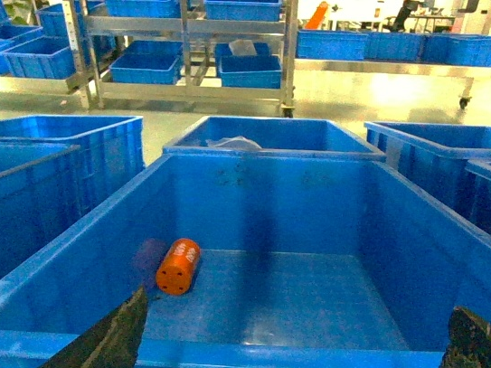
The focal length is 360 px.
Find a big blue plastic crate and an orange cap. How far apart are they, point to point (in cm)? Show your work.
Big blue plastic crate: pixel (308, 325), depth: about 42.9 cm
Orange cap: pixel (175, 271), depth: about 45.4 cm
Gap in the image plane: about 17.3 cm
Depth gap = 45.4 - 42.9 = 2.5 cm
Straight-line distance = sqrt(gap in the image plane^2 + depth gap^2) = sqrt(17.3^2 + 2.5^2) = 17.5 cm
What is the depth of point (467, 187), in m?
0.564
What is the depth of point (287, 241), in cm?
58.0
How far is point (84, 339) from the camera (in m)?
0.078
